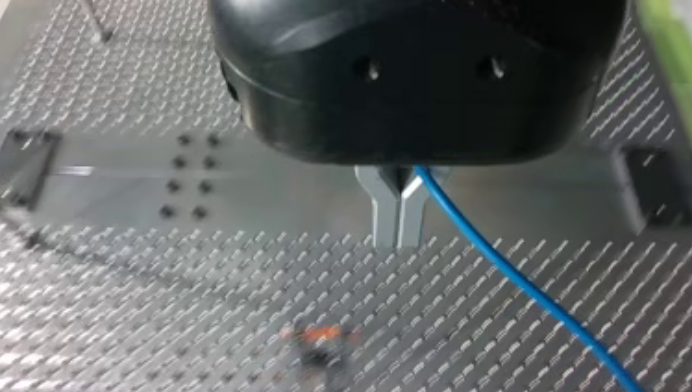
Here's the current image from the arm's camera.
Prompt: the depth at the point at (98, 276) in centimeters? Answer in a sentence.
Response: The estimated depth of the point at (98, 276) from the camera is 50.0 cm.

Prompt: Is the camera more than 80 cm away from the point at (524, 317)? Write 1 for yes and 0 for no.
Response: 0

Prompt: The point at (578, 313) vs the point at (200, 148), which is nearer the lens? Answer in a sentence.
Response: Out of the point at (578, 313) and the point at (200, 148), closest to the camera is the point at (578, 313).

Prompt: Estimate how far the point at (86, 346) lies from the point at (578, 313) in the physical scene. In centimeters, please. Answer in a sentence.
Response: In the real scene, the point at (578, 313) and the point at (86, 346) are separated by 41.3 cm, point to point.

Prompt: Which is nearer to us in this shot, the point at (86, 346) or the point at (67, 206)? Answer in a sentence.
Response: Of the point at (86, 346) and the point at (67, 206), the shallower in depth is the point at (86, 346).

